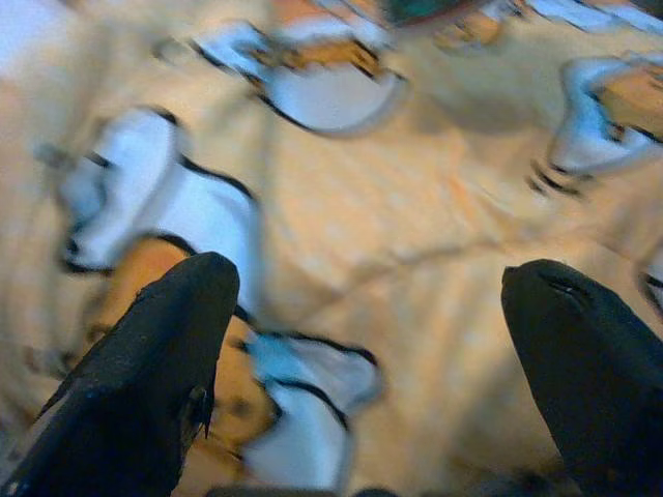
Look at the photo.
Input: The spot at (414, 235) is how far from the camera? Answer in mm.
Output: ~241 mm
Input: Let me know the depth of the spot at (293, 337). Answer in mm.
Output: ~244 mm
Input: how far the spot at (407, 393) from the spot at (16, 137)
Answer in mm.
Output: ~268 mm
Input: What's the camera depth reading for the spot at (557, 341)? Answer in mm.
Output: ~81 mm
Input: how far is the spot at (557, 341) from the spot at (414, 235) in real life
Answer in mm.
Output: ~162 mm
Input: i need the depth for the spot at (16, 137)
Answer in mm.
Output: ~241 mm
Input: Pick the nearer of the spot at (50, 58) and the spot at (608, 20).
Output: The spot at (50, 58)
